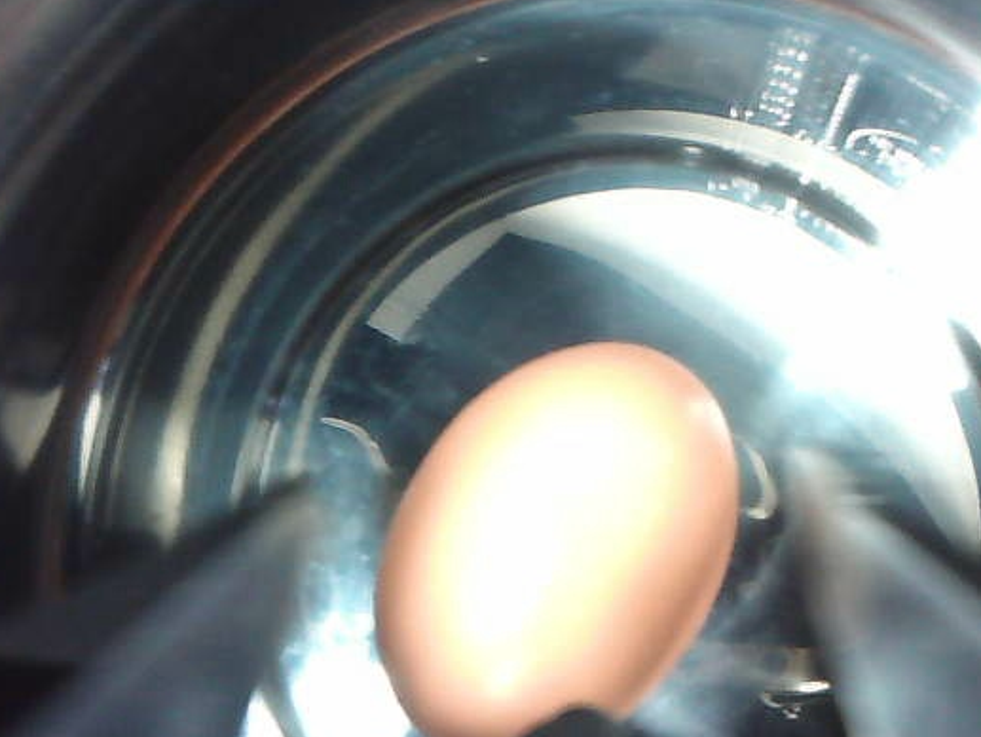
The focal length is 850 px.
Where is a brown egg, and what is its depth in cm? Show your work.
Pixel: (558, 546)
Edge pixels: (424, 463), (691, 641)
Size in pixels = √((691 − 424)² + (641 − 463)²) = 321 px
Real size ≈ 3.7 cm
Distance = focal length × real size / size in pixels = 850 × 3.7 / 321 = 9.8 cm
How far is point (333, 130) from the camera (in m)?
0.139
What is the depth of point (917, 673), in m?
0.077
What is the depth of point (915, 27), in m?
0.115
